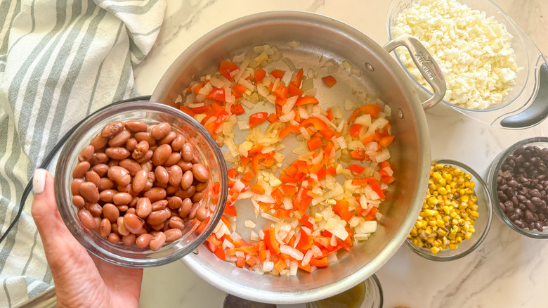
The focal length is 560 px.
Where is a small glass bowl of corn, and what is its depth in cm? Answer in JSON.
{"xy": [452, 213], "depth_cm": 57.4}
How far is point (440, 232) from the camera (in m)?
0.568
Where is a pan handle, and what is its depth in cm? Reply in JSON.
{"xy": [422, 66], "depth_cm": 53.8}
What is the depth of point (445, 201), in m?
0.580
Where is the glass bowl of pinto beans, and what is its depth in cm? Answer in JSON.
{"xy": [140, 184], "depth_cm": 46.3}
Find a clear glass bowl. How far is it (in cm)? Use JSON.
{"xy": [150, 118], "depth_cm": 51.7}
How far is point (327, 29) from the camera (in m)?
0.553
